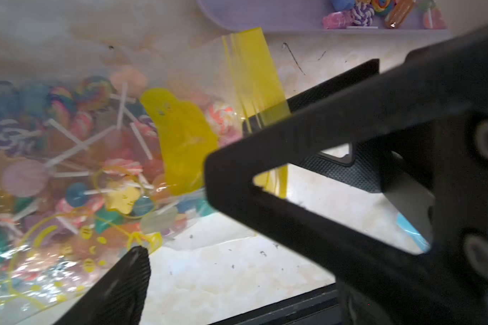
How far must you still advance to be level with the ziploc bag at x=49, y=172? around 6.3 centimetres
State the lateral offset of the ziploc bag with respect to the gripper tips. left 12.1 centimetres
